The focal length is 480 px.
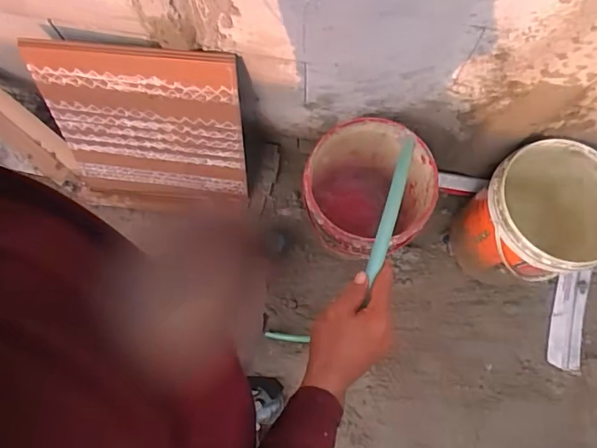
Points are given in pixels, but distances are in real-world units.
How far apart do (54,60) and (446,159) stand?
1.070 metres

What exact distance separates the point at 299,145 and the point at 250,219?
0.287m

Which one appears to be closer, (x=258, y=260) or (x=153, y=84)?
(x=153, y=84)

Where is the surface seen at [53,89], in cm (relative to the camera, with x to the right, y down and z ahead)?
(-60.3, -33.1, 118.4)

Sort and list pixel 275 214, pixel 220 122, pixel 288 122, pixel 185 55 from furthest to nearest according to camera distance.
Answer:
pixel 275 214
pixel 288 122
pixel 220 122
pixel 185 55

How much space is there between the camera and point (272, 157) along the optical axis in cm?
155.5

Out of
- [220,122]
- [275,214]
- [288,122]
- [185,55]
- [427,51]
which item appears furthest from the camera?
[275,214]

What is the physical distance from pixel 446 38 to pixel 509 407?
105.6 centimetres

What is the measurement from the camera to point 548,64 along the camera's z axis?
3.032 ft

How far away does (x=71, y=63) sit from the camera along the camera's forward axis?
1114 mm

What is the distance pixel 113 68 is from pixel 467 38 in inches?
30.49

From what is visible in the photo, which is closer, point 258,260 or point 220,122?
point 220,122

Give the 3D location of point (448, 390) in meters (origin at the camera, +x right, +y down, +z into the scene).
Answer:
(0.433, 0.481, 1.397)

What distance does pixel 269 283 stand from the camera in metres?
1.464

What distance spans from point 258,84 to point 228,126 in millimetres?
135

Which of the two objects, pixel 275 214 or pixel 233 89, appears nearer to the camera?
pixel 233 89

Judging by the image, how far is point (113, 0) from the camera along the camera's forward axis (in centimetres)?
99.3

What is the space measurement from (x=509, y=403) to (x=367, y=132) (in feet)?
2.900

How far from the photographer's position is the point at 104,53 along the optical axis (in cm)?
108.8

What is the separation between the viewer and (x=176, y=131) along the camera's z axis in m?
1.287

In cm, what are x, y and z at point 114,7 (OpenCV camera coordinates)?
(-38.8, -45.6, 101.7)

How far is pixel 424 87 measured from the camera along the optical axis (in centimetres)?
111.1

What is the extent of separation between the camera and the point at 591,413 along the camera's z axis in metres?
1.412
